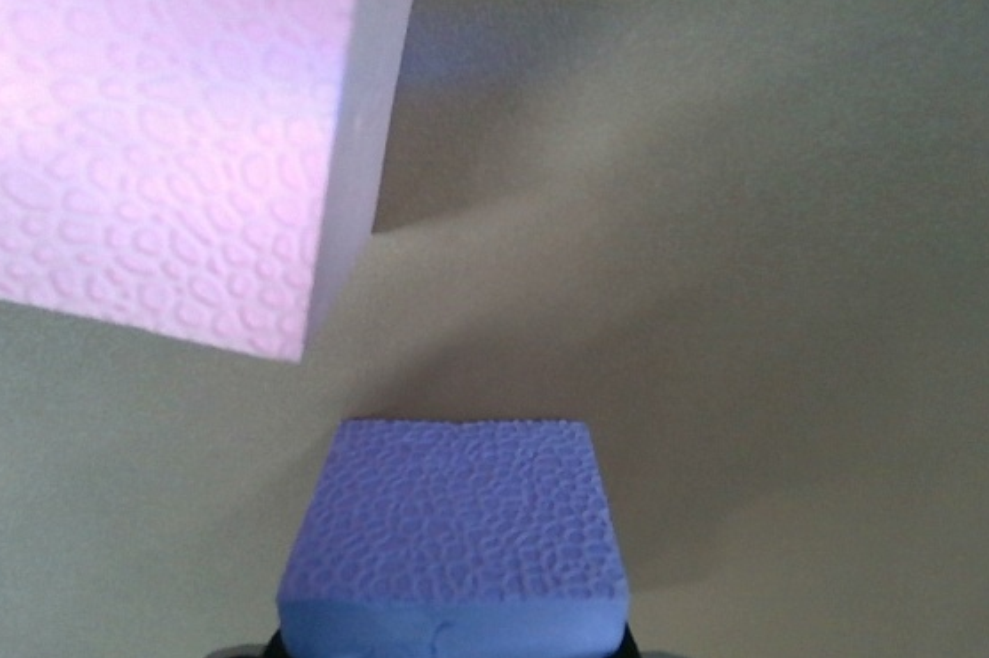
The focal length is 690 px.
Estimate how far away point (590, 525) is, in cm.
13.3
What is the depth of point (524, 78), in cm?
13.2
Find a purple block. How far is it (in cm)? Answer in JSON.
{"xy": [453, 596], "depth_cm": 11.6}
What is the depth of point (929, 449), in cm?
17.5
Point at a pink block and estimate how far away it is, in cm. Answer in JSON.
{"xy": [137, 119], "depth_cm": 7.5}
